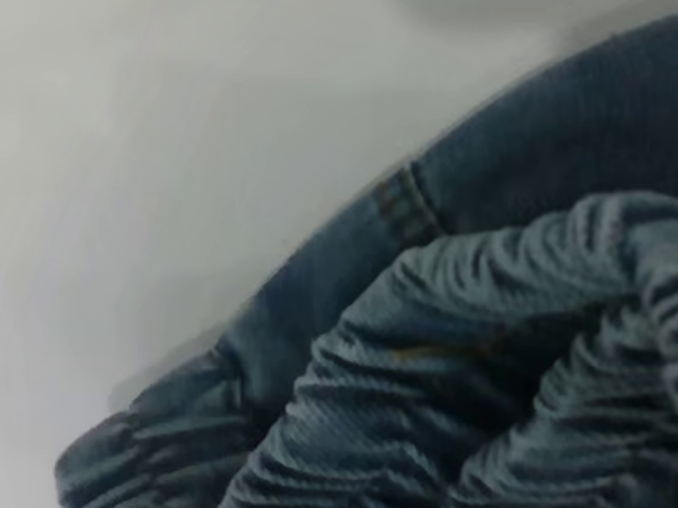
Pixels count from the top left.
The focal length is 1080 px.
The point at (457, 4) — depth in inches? 8.7 inches
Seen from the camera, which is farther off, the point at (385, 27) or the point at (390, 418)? The point at (385, 27)
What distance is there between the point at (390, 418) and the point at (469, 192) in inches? 2.1 inches
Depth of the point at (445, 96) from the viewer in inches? 8.8 inches
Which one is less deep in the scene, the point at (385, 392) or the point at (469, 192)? The point at (385, 392)
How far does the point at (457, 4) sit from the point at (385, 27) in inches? 0.6 inches
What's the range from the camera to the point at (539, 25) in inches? 8.5 inches
